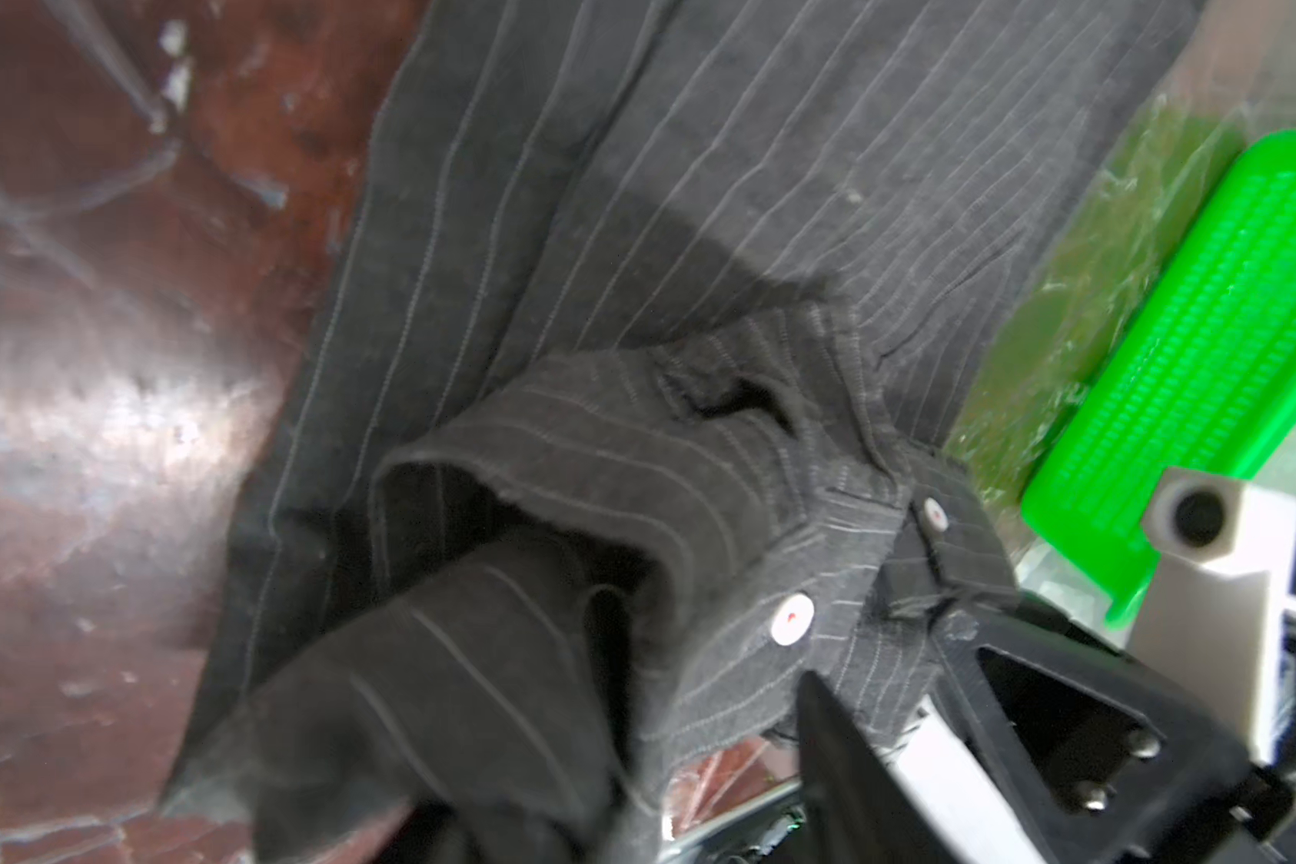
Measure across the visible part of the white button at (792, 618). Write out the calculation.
True size: about 1.2 cm
Edge pixels: (780, 644), (805, 594)
Size in pixels = sqrt((805 - 780)^2 + (644 - 594)^2) = 56 px
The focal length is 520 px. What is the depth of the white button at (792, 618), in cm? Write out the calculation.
Depth = focal length * true size / size in pixels = 520 * 1.2 / 56 = 11.1 cm
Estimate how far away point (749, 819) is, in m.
0.411
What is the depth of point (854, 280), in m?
0.160
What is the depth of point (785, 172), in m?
0.121
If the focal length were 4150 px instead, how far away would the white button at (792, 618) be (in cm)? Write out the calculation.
Depth = focal length * true size / size in pixels = 4150 * 1.2 / 56 = 88.9 cm
